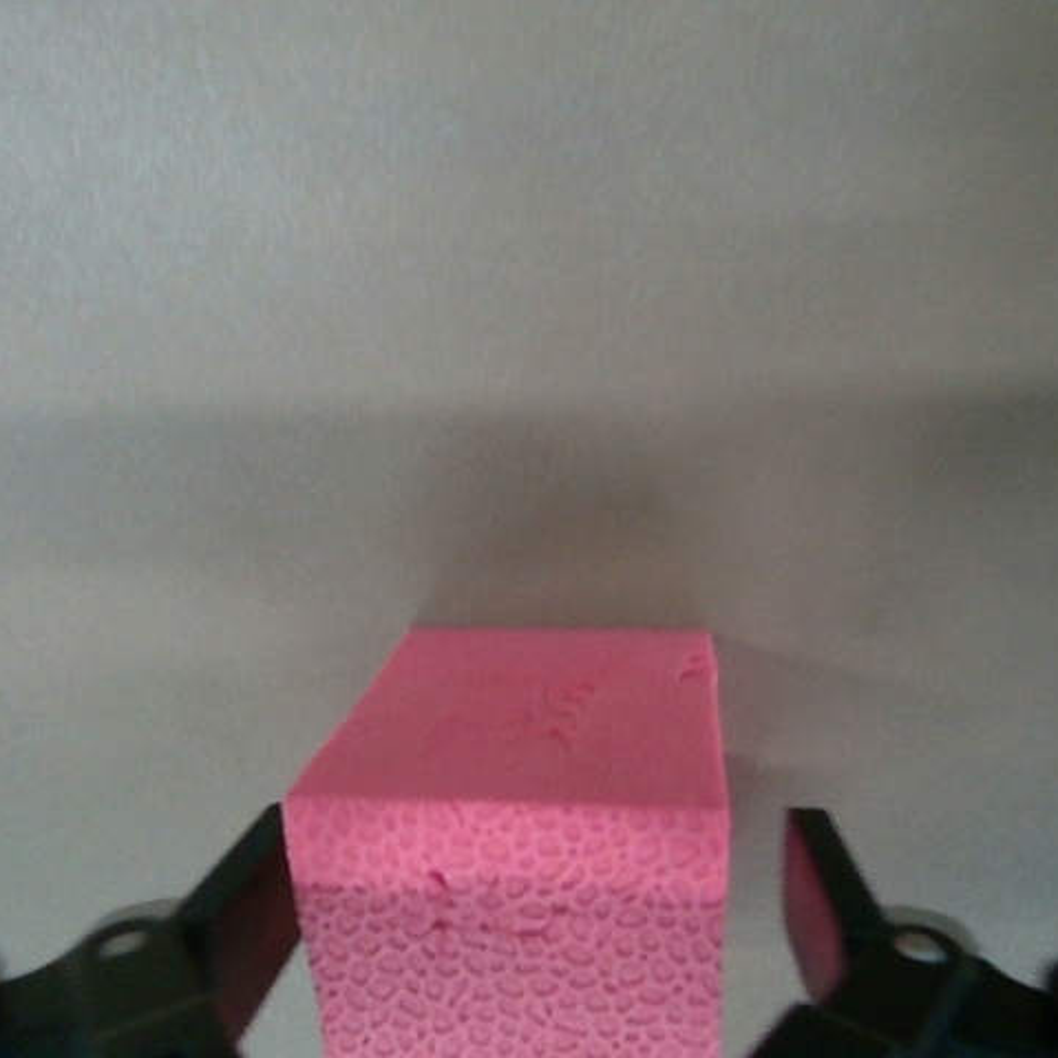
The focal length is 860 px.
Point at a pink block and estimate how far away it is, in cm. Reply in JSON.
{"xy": [509, 820], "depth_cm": 11.2}
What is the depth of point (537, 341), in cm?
15.3
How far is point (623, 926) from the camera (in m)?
0.12
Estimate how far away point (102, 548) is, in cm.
17.0
